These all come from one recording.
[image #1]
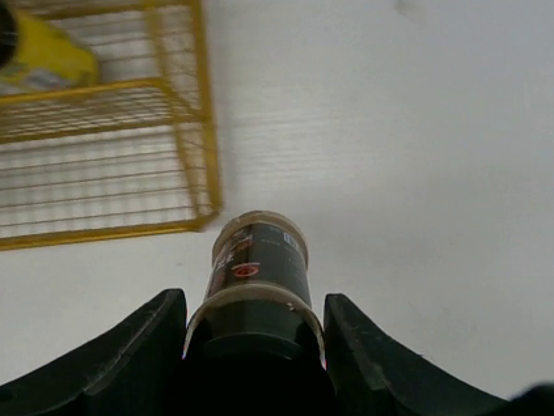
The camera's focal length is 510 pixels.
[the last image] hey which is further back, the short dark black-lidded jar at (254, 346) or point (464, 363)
point (464, 363)
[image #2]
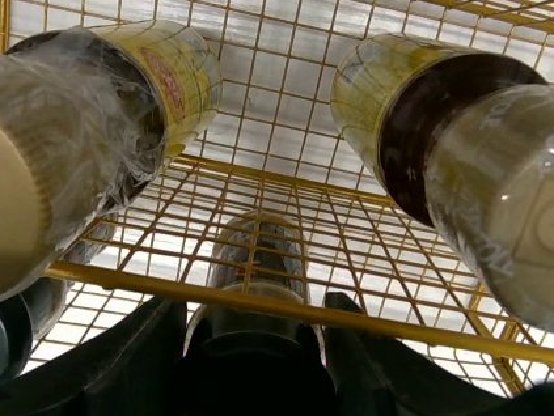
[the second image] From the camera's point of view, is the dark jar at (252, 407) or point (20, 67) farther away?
dark jar at (252, 407)
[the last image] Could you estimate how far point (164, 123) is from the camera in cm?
10.7
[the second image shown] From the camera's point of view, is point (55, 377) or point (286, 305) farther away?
point (286, 305)
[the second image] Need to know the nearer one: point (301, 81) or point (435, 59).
point (435, 59)
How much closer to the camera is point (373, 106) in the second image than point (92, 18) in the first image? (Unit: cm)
25.8
